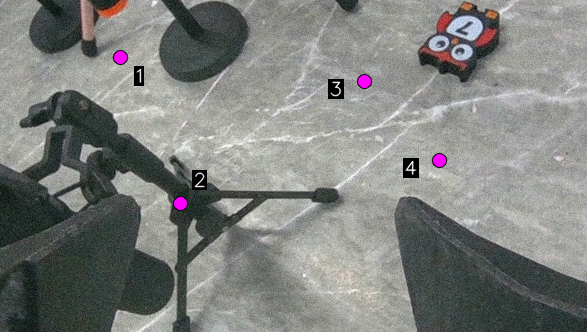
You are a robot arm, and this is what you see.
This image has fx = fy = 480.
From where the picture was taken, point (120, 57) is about 60.5 centimetres away.
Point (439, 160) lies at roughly 40.5 centimetres from the camera.
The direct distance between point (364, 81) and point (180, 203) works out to 21.3 centimetres.
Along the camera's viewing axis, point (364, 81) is 46.5 centimetres out.
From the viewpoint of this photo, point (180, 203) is 36.6 centimetres away.
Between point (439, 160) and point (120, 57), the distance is 41.9 centimetres.
